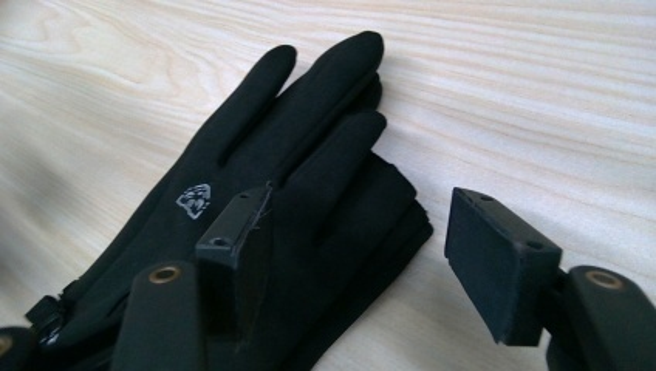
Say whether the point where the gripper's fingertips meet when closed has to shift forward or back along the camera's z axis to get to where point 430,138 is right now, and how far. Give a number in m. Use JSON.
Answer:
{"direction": "forward", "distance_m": 0.036}

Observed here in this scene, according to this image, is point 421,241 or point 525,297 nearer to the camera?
point 525,297

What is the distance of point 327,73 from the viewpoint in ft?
0.47

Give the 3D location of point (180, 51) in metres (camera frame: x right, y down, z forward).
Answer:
(-0.092, -0.084, 0.210)

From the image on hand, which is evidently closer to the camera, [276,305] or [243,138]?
[276,305]

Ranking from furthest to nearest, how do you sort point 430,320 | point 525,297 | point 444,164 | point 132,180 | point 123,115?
point 123,115 > point 132,180 > point 444,164 > point 430,320 > point 525,297

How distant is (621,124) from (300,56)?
0.15 meters

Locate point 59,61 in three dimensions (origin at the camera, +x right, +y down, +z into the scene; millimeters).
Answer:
(-191, -89, 237)

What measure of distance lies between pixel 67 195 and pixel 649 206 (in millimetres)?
270

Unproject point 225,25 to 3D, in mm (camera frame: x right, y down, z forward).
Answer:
(-64, -100, 208)

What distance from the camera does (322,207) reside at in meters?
0.13

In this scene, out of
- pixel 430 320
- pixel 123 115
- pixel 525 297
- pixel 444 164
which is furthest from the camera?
pixel 123 115

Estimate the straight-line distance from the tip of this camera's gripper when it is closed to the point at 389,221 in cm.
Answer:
2.0

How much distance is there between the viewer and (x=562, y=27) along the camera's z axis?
0.15 m

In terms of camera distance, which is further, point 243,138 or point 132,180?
point 132,180

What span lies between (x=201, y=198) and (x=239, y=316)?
65mm

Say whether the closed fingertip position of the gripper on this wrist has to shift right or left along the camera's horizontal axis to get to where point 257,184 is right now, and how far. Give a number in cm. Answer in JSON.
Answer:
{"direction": "left", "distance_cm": 3.5}

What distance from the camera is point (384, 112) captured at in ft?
0.52

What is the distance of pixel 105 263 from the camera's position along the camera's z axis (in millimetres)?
143

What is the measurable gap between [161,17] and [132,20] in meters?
0.03

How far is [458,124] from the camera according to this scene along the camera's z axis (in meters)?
0.15

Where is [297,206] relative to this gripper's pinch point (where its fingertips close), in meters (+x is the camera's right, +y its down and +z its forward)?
(-0.020, 0.001, 0.016)

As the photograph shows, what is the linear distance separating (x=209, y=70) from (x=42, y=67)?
0.14 m

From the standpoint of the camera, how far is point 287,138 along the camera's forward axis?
0.14 meters

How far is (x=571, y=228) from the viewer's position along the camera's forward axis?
0.401 feet

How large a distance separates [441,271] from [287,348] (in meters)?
0.06

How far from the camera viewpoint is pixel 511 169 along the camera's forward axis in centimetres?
13.5
